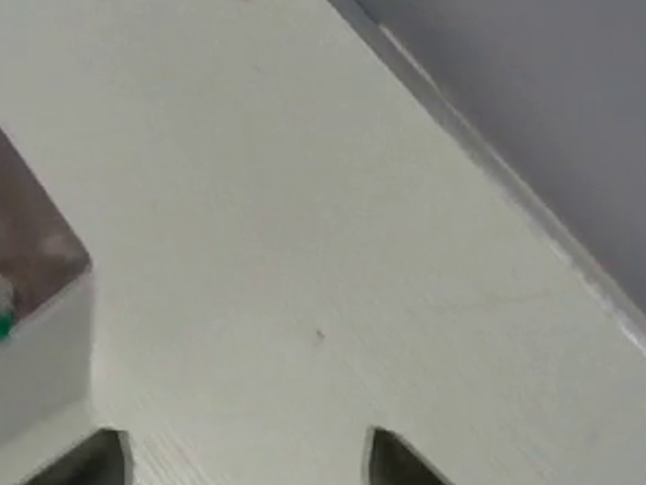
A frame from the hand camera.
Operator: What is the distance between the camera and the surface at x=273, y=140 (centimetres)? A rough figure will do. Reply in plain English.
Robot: The surface at x=273, y=140 sits 56 cm from the camera.
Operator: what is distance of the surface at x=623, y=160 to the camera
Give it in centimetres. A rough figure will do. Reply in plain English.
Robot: The z-distance from the camera to the surface at x=623, y=160 is 54 cm.
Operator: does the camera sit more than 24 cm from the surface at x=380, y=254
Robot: yep
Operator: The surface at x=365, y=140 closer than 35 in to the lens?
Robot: yep
